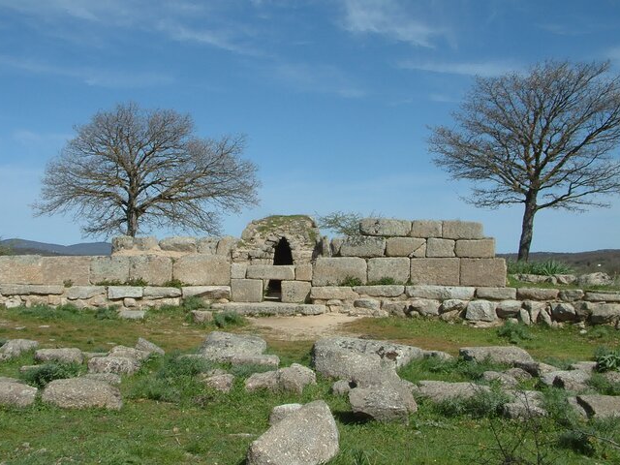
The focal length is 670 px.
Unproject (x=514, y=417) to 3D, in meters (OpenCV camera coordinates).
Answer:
(2.11, 1.90, 6.92)

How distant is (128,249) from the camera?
1831 cm

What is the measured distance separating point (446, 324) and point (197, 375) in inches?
340

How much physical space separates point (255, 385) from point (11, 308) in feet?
33.3

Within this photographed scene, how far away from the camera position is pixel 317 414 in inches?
224

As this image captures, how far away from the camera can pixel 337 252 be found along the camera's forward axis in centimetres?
1755

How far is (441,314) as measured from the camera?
16287mm

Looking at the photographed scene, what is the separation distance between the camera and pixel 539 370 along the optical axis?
30.6ft

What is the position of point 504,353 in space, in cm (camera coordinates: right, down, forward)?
(298, 185, 1032)

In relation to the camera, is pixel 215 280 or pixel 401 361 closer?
pixel 401 361

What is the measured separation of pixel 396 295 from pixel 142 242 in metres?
7.15

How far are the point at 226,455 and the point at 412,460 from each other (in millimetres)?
1619

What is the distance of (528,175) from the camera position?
26871mm

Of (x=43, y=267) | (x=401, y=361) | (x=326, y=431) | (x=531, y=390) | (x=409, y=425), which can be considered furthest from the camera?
(x=43, y=267)

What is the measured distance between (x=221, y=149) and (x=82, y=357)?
24137 millimetres

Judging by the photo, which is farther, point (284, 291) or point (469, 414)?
point (284, 291)

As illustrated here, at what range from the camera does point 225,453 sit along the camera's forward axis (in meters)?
5.91

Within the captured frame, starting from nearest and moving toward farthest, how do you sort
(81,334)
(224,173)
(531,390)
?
(531,390) < (81,334) < (224,173)

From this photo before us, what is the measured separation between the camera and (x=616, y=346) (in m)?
13.7

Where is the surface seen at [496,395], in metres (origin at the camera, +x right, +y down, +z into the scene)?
(2.02, 1.77, 7.29)

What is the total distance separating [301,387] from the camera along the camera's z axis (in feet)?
26.5

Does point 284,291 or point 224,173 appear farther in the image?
point 224,173

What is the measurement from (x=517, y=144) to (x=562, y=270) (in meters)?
8.23
